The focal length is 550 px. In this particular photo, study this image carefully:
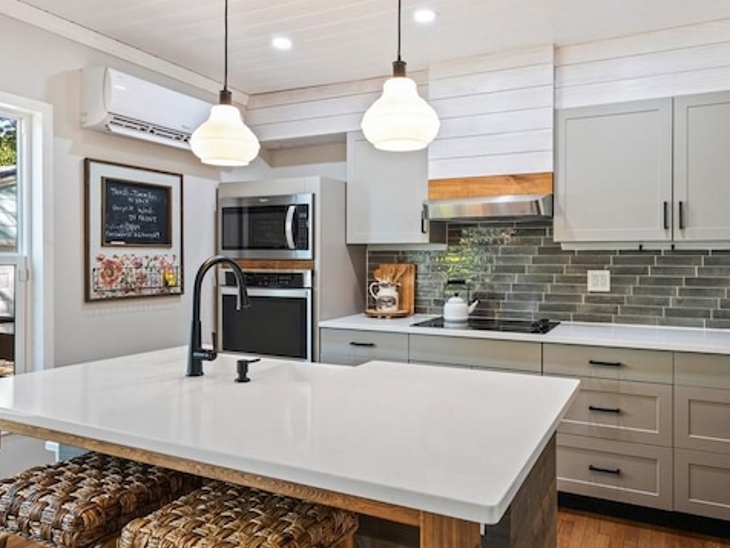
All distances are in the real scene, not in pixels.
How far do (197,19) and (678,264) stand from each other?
9.37 feet

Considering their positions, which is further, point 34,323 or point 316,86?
point 316,86

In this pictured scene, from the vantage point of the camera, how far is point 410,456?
114 cm

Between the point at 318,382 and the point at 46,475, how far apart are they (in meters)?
0.79

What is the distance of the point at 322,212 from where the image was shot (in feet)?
11.6

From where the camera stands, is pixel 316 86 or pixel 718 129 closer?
pixel 718 129

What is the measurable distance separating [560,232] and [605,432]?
1062 millimetres

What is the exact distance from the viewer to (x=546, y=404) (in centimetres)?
152

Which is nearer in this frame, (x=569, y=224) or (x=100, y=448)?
(x=100, y=448)

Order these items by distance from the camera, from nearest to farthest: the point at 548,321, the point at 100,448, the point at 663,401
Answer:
the point at 100,448 < the point at 663,401 < the point at 548,321

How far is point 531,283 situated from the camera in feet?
11.1

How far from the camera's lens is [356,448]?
1194mm

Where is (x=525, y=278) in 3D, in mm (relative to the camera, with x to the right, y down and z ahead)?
(1004, 29, 3398)

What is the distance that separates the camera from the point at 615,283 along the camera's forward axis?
3.13 meters

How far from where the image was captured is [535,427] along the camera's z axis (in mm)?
1311

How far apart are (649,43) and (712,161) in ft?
2.31

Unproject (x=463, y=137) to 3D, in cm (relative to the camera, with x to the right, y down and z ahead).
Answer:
(58, -80, 320)

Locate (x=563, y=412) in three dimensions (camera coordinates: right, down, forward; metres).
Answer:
(0.54, 0.37, 1.47)

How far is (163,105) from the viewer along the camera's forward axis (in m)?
3.28

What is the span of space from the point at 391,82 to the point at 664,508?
7.70 ft

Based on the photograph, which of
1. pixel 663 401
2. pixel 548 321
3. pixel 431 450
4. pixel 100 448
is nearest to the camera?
pixel 431 450

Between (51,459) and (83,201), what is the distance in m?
1.33

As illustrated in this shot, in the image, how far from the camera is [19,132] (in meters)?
2.82
